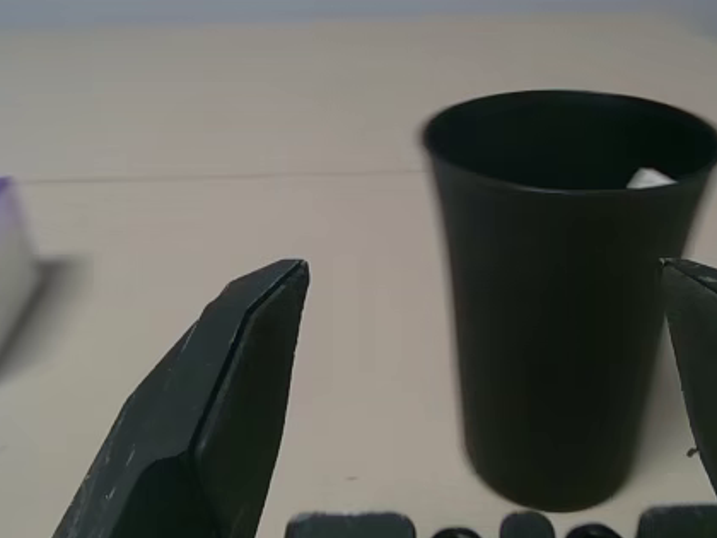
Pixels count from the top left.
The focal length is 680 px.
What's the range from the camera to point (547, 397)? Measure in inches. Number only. 7.7
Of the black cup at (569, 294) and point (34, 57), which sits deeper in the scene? point (34, 57)
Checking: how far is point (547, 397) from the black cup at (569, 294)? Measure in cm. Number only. 3.9
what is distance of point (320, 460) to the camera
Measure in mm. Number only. 247
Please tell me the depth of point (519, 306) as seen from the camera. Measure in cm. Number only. 18.4
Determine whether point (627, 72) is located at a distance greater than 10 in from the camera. yes
